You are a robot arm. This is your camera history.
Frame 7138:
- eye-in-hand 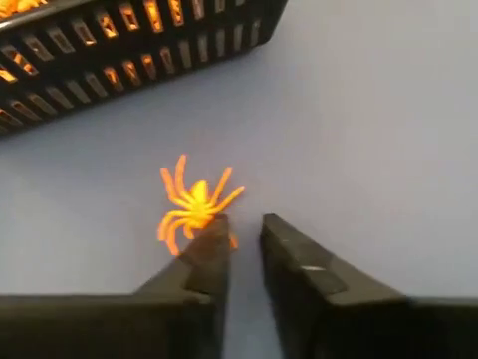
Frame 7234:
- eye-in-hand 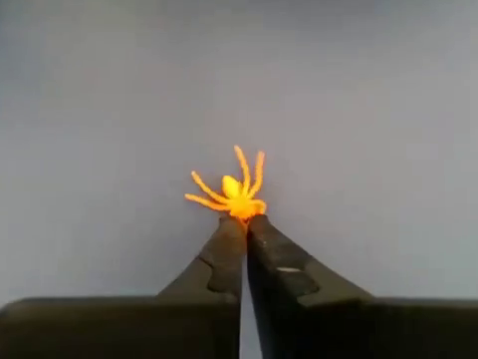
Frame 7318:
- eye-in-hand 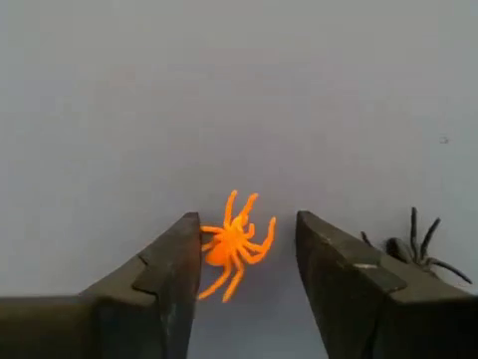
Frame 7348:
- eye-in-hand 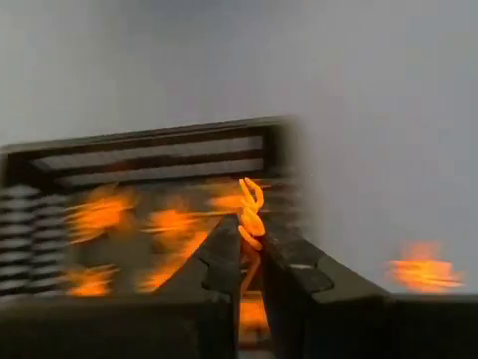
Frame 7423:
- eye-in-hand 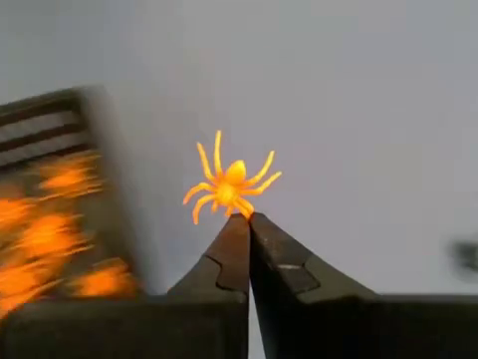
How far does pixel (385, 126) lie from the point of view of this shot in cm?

22.9 cm

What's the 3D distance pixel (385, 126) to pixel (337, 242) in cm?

8.6 cm

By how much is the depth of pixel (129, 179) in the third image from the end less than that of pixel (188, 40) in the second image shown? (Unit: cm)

2.0 cm

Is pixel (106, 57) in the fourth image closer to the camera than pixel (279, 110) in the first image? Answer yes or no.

no

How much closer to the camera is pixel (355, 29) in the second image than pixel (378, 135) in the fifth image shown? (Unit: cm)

9.7 cm

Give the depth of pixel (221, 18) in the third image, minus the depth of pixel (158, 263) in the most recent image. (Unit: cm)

-7.5 cm

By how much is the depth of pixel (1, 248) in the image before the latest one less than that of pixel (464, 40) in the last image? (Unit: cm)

9.9 cm

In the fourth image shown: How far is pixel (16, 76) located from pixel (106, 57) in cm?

7.1 cm

